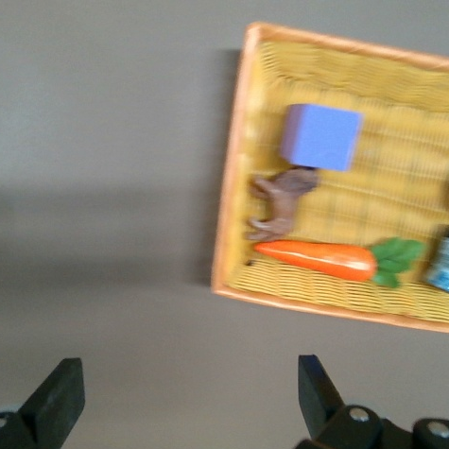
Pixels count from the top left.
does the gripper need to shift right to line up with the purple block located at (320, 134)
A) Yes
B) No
A
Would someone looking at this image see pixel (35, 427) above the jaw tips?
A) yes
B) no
B
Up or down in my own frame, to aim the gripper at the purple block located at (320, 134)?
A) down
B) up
B
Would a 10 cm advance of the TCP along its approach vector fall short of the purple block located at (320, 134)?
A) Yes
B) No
A
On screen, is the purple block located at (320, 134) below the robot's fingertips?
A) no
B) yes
A
